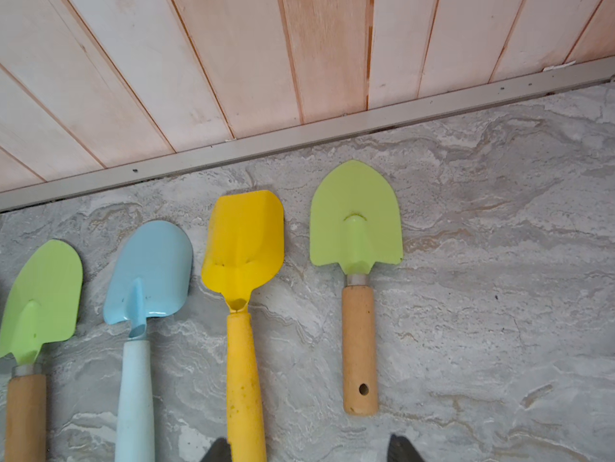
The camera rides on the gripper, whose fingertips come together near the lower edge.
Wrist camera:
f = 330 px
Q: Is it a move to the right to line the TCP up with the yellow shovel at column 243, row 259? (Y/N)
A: N
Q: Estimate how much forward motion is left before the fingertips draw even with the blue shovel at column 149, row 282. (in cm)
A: Approx. 15.7 centimeters
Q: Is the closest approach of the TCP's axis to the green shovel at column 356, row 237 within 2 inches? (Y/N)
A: Y
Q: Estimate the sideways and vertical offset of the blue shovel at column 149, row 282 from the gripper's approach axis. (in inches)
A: 5.0 inches left and 1.2 inches down
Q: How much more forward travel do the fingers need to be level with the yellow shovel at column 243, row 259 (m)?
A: Approx. 0.152 meters
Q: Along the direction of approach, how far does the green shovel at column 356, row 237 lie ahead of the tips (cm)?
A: Approx. 16.9 centimeters
